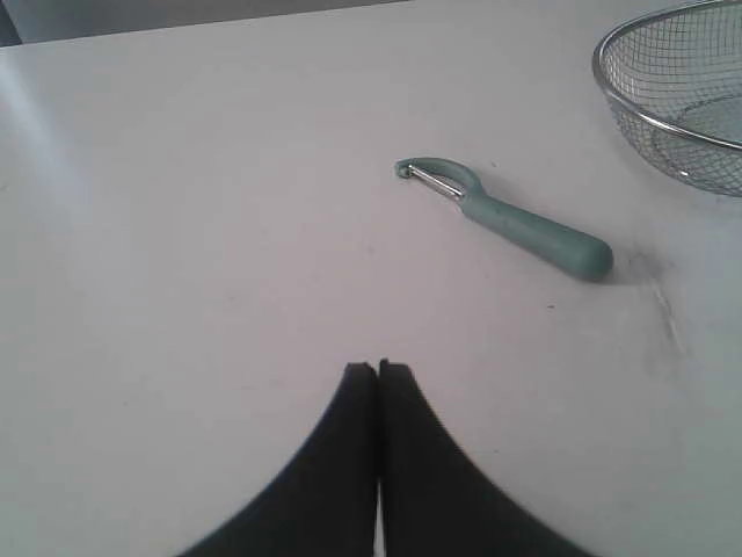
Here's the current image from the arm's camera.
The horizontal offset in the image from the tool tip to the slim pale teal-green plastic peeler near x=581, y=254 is 11 centimetres right.
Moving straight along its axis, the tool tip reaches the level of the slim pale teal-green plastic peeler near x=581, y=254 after 18 centimetres.
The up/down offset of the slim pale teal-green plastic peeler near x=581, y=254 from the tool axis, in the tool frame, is 3 centimetres down.
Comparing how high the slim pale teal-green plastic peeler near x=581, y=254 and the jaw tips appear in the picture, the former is higher.
